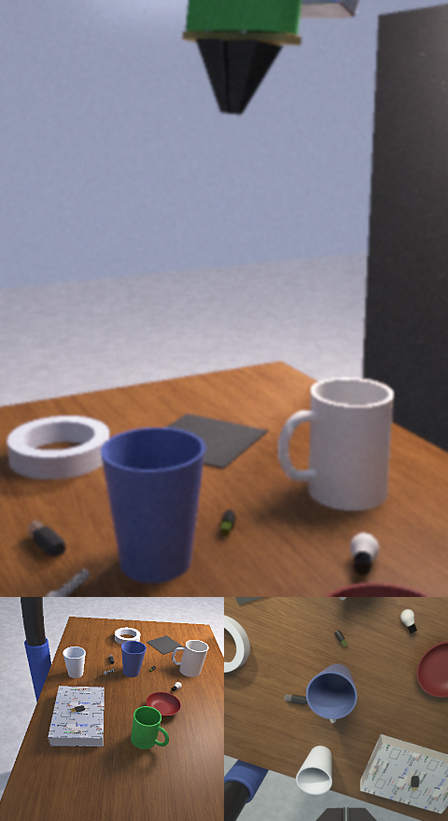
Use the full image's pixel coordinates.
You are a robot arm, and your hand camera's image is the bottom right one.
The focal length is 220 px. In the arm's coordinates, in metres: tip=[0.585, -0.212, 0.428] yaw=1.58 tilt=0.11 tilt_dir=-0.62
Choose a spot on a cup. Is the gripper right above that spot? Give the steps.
Cup: at (332, 692)
Spot straight below the gripper: (357, 655)
Gap right in the image ≈ -0.049 m
Gap up in the image ≈ -0.072 m
Image right, in the arm's axes = (cos(yaw), sin(yaw)) = (cos(1.58), sin(1.58)) = (-0.009, 1.000)
Image up, in the arm's axes = (-sin(yaw), cos(yaw)) = (-1.000, -0.009)
Move = gap right * image right + gap up * image up = -0.049 * (-0.009, 1.000) + (-0.072) * (-1.000, -0.009) = (0.072, -0.048) m
Goal = tip + move = (0.585, -0.212) + (0.072, -0.048) = (0.657, -0.260) m
Distance to move = sqrt(0.072^2 + (-0.048)^2) = 0.087 m
Lined up (within 0.02 m)? 0.087 >= 0.02, so no
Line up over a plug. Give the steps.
Plug: at (341, 638)
Spot straight below the gripper: (357, 655)
Gap right in the image ≈ -0.031 m
Gap up in the image ≈ 0.032 m
Image right, in the arm's axes = (cos(yaw), sin(yaw)) = (cos(1.58), sin(1.58)) = (-0.009, 1.000)
Image up, in the arm's axes = (-sin(yaw), cos(yaw)) = (-1.000, -0.009)
Move = gap right * image right + gap up * image up = -0.031 * (-0.009, 1.000) + 0.032 * (-1.000, -0.009) = (-0.032, -0.031) m
Goal = tip + move = (0.585, -0.212) + (-0.032, -0.031) = (0.553, -0.243) m
Distance to move = sqrt((-0.032)^2 + (-0.031)^2) = 0.045 m
Lined up before moving (within 0.02 m)? 0.045 >= 0.02, so no
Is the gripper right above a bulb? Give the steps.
Bulb: at (408, 620)
Spot straight below the gripper: (357, 655)
Gap right in the image ≈ 0.085 m
Gap up in the image ≈ 0.065 m
Image right, in the arm's axes = (cos(yaw), sin(yaw)) = (cos(1.58), sin(1.58)) = (-0.009, 1.000)
Image up, in the arm's axes = (-sin(yaw), cos(yaw)) = (-1.000, -0.009)
Move = gap right * image right + gap up * image up = 0.085 * (-0.009, 1.000) + 0.065 * (-1.000, -0.009) = (-0.066, 0.084) m
Goal = tip + move = (0.585, -0.212) + (-0.066, 0.084) = (0.519, -0.128) m
Distance to move = sqrt((-0.066)^2 + 0.084^2) = 0.107 m
Lined up (within 0.02 m)? 0.107 >= 0.02, so no
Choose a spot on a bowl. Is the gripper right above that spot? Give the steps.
Bowl: at (446, 668)
Spot straight below the gripper: (357, 655)
Gap right in the image ≈ 0.169 m
Gap up in the image ≈ -0.023 m
Image right, in the arm's axes = (cos(yaw), sin(yaw)) = (cos(1.58), sin(1.58)) = (-0.009, 1.000)
Image up, in the arm's axes = (-sin(yaw), cos(yaw)) = (-1.000, -0.009)
Move = gap right * image right + gap up * image up = 0.169 * (-0.009, 1.000) + (-0.023) * (-1.000, -0.009) = (0.021, 0.169) m
Goal = tip + move = (0.585, -0.212) + (0.021, 0.169) = (0.606, -0.043) m
Distance to move = sqrt(0.021^2 + 0.169^2) = 0.170 m
Lined up (within 0.02 m)? 0.170 >= 0.02, so no
